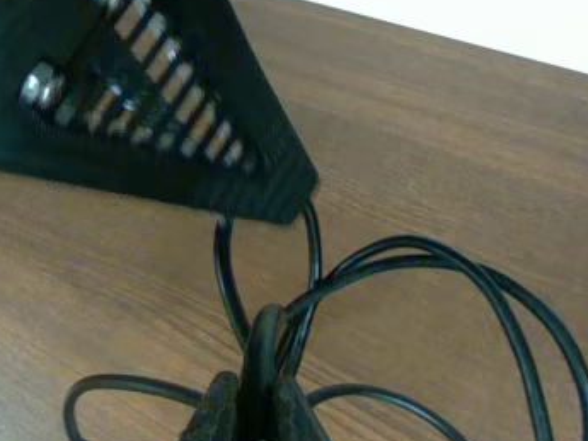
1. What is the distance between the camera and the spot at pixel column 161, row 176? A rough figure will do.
11 centimeters
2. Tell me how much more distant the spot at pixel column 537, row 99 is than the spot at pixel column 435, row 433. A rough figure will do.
14 centimeters
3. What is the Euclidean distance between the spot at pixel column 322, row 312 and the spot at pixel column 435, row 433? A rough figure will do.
13 centimeters
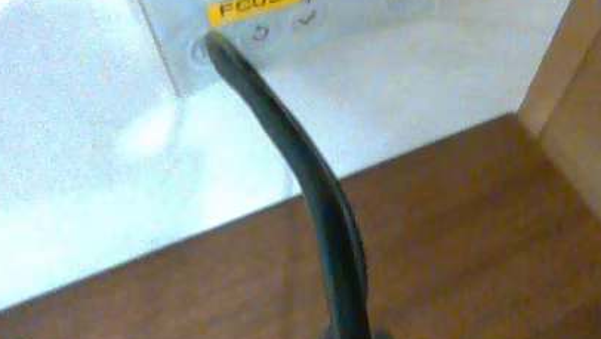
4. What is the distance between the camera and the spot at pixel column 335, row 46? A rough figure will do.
23 centimeters
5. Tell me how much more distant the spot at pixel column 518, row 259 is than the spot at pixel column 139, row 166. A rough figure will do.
5 centimeters
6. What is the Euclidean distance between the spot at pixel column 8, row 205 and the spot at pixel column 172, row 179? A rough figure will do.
7 centimeters
